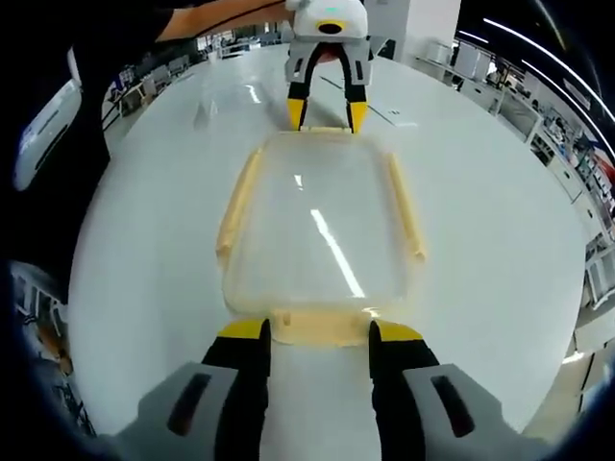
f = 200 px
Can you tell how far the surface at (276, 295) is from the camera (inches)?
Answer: about 5.4 in
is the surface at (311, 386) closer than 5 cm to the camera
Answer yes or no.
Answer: no
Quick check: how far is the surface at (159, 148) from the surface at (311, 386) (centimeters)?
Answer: about 39.4 cm
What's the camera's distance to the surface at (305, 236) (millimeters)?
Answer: about 163 mm
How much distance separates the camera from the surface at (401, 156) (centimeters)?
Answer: about 22.4 cm
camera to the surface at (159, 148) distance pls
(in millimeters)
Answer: about 248 mm
